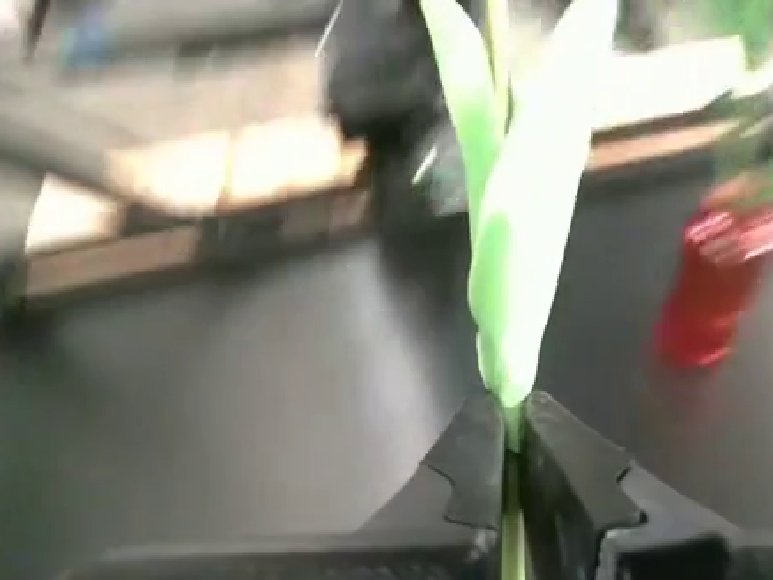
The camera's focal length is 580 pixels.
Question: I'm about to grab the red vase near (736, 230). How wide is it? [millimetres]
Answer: roughly 49 millimetres

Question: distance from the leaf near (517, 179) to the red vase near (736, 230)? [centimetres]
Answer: roughly 25.9 centimetres

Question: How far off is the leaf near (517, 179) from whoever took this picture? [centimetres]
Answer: roughly 10.0 centimetres

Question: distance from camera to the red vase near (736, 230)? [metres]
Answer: roughly 0.317 metres

